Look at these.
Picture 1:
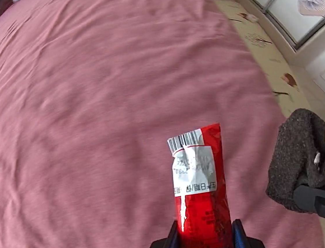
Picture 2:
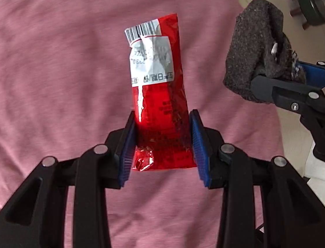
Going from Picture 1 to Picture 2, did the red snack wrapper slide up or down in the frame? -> up
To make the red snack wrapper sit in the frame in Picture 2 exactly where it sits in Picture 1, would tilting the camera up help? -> yes
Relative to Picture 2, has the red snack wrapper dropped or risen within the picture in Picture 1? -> dropped
